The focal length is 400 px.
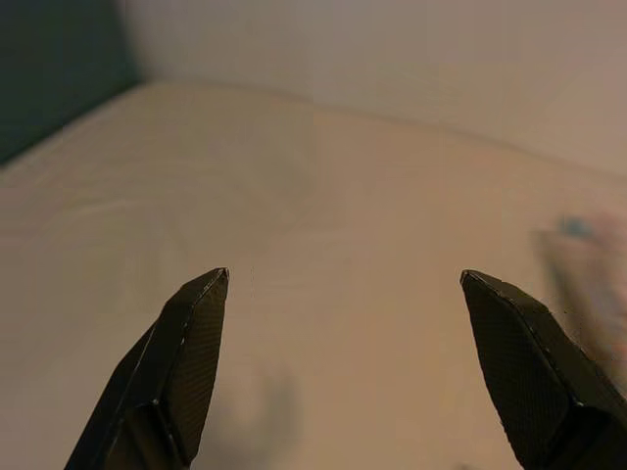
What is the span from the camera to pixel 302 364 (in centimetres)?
40.8

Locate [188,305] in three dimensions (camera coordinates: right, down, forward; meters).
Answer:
(-0.027, 0.016, 0.084)

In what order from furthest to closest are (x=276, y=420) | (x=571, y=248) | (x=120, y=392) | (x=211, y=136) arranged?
(x=211, y=136)
(x=571, y=248)
(x=276, y=420)
(x=120, y=392)

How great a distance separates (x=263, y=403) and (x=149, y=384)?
34.2cm

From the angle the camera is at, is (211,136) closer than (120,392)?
No

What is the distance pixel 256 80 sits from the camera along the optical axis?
884 millimetres

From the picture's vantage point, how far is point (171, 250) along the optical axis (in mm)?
519

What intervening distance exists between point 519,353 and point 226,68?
922 millimetres

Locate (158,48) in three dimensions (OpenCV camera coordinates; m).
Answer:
(-0.355, -0.413, 0.902)

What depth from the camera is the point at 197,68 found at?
90.4 centimetres

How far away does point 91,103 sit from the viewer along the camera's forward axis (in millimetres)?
834

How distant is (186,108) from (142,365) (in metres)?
0.814

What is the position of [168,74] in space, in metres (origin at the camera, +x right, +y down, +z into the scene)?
(-0.326, -0.347, 0.886)

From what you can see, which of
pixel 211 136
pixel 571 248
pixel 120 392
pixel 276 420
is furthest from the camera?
pixel 211 136

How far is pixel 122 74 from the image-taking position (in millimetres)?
882

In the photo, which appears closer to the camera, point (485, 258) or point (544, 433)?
point (544, 433)

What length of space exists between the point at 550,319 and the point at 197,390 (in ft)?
0.242

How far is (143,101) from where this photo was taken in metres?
0.814

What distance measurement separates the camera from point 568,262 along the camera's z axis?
0.474 metres

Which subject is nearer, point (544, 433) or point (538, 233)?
point (544, 433)

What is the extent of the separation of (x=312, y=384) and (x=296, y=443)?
0.182ft

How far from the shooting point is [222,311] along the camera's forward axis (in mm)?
103

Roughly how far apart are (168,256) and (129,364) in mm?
465
